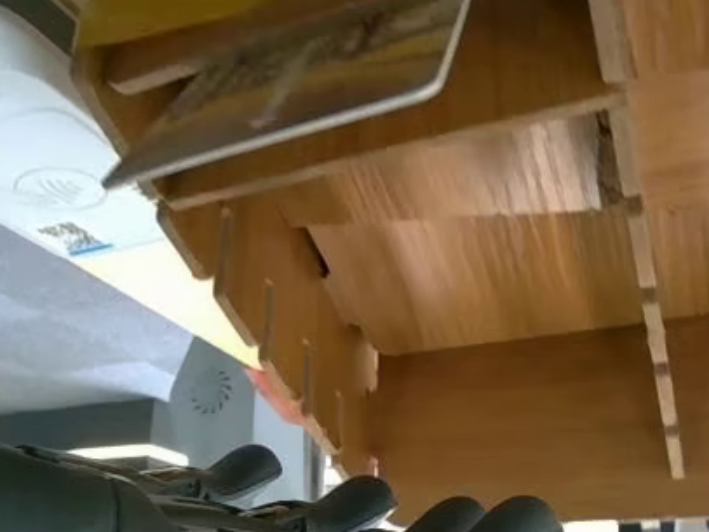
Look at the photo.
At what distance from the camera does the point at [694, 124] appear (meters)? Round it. It's about 0.17 meters away.
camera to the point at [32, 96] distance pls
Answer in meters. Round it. It's 0.22 meters away.
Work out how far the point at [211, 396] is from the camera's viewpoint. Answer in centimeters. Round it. 137 centimeters from the camera.
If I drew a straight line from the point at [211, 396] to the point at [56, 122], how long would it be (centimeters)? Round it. roughly 119 centimeters
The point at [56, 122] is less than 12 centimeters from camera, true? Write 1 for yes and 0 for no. 0
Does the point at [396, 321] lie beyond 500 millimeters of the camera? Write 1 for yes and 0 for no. 0
